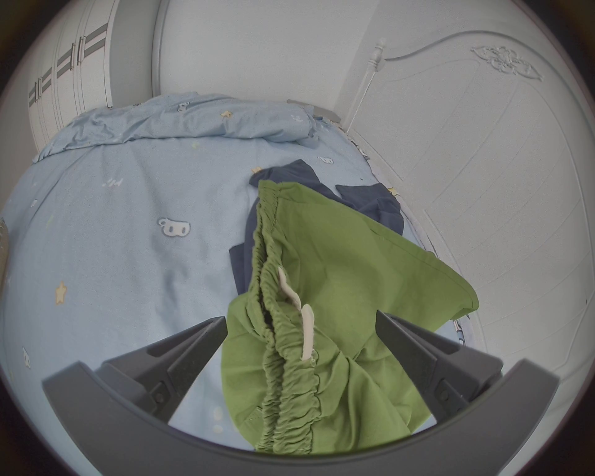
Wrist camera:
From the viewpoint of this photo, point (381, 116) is 53 cm away.
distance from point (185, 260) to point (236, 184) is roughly 17 cm
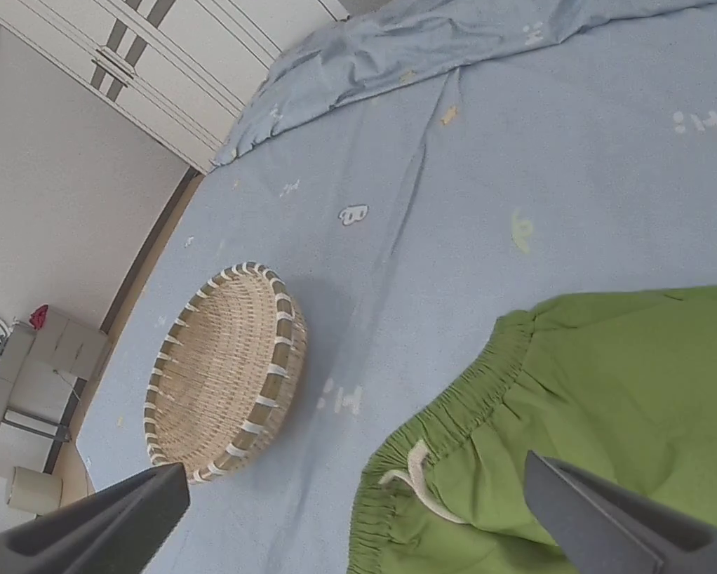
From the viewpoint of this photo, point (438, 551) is 20 cm away.
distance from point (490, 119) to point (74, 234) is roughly 324 cm
